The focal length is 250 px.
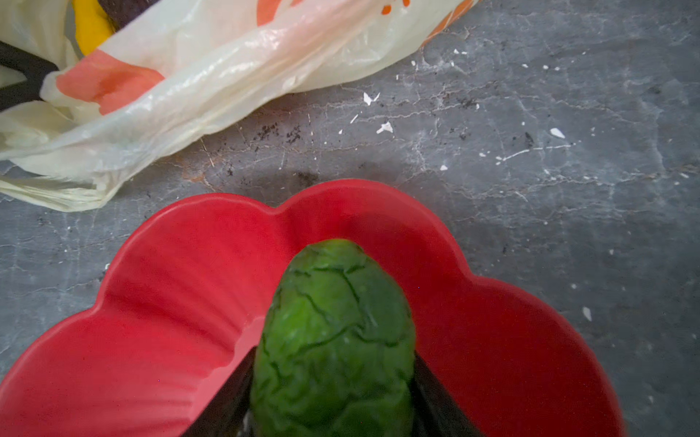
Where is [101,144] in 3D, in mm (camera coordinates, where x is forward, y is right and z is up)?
(125, -119, 36)

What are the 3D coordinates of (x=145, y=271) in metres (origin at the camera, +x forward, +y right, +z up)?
(0.115, -0.089, -0.023)

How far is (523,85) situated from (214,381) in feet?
0.873

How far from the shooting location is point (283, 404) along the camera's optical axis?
0.060 m

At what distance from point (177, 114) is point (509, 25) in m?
0.229

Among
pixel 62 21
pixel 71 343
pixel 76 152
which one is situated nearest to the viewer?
pixel 71 343

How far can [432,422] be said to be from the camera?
0.203 feet

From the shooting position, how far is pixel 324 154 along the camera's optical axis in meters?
0.169

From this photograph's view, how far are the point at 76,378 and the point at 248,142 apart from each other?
5.67 inches

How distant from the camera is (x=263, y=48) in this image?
0.110 m

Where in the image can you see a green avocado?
[333,302]

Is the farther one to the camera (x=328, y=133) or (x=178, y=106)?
(x=328, y=133)

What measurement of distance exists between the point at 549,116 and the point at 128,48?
0.248 meters

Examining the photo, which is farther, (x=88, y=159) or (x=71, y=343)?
(x=88, y=159)

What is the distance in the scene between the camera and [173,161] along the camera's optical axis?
0.574 feet

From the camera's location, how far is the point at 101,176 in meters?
0.139

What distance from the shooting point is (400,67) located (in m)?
0.178

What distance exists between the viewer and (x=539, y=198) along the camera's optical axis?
0.506 ft
